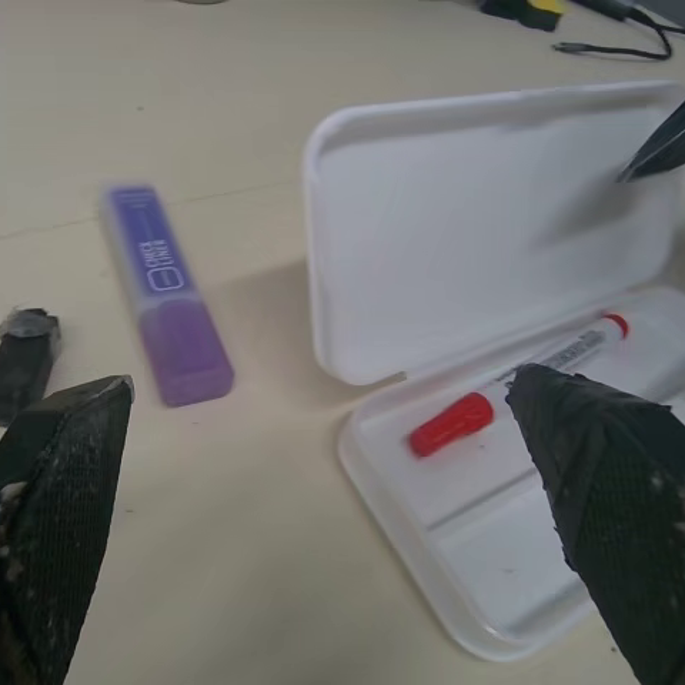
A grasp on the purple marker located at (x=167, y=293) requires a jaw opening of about 2.5 cm.
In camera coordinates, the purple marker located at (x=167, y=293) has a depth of 21.5 cm.
